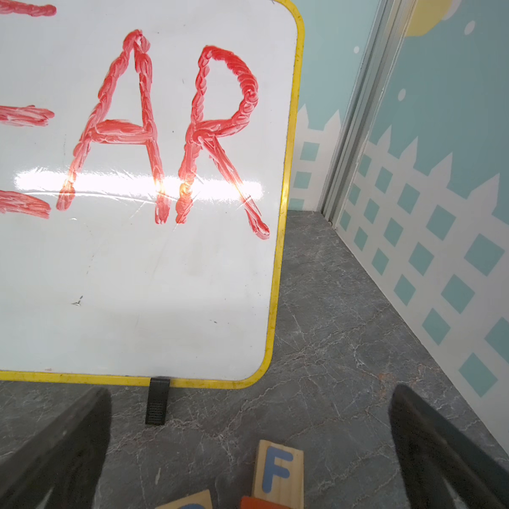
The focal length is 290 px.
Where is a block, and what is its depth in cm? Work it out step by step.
Location: (278, 486)
Opposite edges: (255, 471), (303, 478)
Size in pixels = sqrt((303 - 255)**2 + (478 - 471)**2) = 49 px
Physical size ~ 3.0 cm
Distance from the camera = focal length * physical size / size in pixels = 290 * 3.0 / 49 = 17.8 cm
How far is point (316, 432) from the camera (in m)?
0.209
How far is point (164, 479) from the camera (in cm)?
17.3
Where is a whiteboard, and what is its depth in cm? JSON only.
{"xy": [4, 285], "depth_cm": 18.4}
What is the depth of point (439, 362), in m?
0.333
